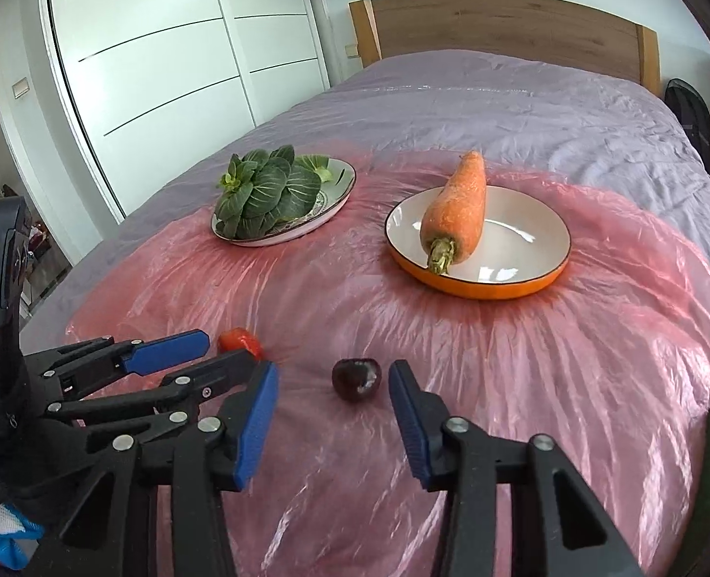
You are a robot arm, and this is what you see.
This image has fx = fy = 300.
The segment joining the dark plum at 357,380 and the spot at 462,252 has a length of 122 millimetres.
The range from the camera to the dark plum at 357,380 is 160 millimetres.
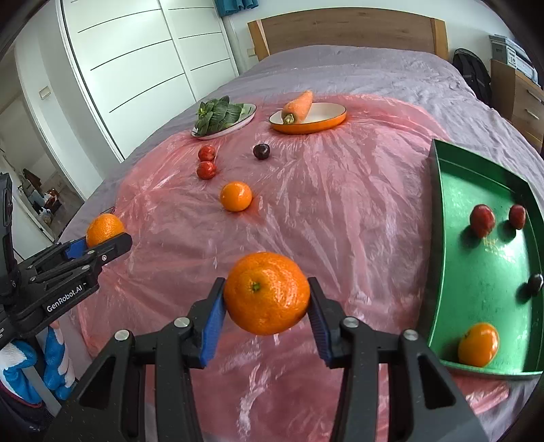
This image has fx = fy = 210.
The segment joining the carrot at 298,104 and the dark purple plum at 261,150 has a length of 158 millimetres.
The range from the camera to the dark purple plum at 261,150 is 324 millimetres.
